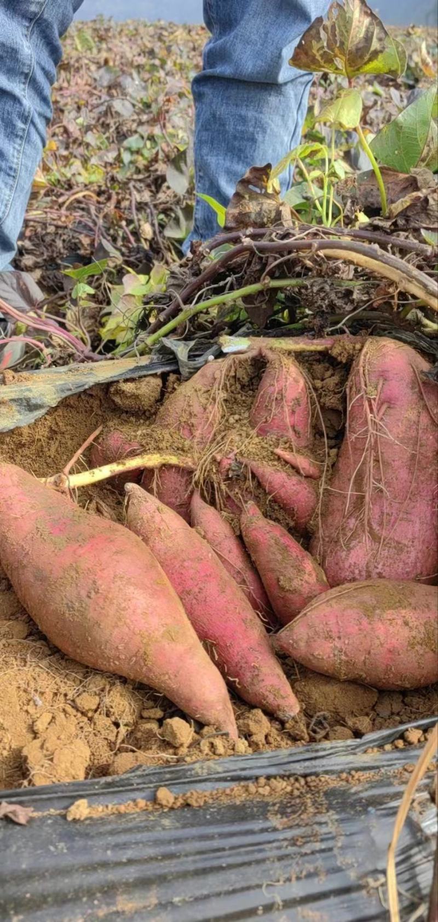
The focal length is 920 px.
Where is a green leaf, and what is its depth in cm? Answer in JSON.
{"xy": [295, 155], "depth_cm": 81.6}
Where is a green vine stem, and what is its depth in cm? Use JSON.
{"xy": [374, 168], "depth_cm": 74.9}
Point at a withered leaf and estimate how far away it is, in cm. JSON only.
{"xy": [256, 202], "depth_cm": 79.5}
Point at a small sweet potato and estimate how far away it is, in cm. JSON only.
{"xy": [213, 605], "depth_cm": 67.6}
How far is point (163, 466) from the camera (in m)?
0.754
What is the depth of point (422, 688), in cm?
66.4
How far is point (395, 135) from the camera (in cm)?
78.9
